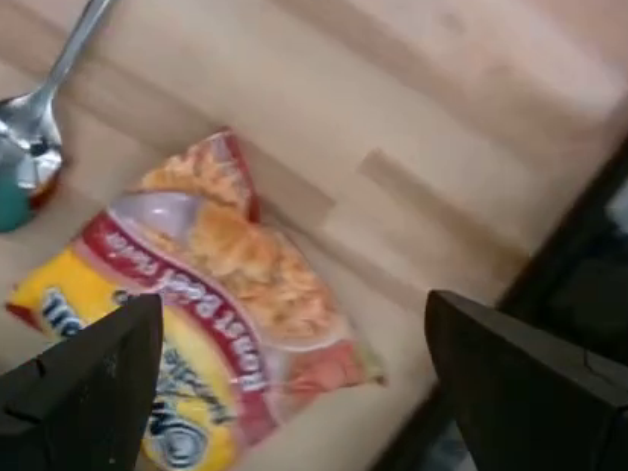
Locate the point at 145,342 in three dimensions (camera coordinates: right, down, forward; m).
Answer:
(-0.031, 0.020, 0.089)

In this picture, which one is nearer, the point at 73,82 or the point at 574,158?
the point at 73,82

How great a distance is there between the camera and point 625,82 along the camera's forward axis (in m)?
0.243

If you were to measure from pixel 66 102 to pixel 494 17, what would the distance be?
0.190 metres

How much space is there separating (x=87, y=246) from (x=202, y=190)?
0.167ft

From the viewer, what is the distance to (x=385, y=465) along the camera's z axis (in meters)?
0.260

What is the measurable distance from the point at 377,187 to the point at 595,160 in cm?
10.5

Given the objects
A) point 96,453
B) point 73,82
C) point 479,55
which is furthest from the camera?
point 479,55

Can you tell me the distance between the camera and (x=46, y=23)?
0.194 m

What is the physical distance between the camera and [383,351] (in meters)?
0.253

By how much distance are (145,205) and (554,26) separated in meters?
0.195

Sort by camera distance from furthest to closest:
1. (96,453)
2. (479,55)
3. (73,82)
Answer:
(479,55)
(73,82)
(96,453)

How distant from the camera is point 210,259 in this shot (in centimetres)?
19.5

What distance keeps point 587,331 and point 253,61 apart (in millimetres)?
183

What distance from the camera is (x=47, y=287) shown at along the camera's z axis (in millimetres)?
183

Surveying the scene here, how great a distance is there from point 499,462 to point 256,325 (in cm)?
11.8

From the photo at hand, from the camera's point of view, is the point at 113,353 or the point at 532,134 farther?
the point at 532,134

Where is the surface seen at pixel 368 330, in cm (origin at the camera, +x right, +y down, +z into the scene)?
(2.6, 4.7, 24.9)

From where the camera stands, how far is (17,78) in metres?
0.197

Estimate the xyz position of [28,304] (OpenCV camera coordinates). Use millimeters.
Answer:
(-112, 27, 183)

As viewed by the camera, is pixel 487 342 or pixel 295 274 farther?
pixel 295 274

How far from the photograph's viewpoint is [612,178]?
0.784 ft

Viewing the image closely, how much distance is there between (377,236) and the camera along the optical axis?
0.239 m
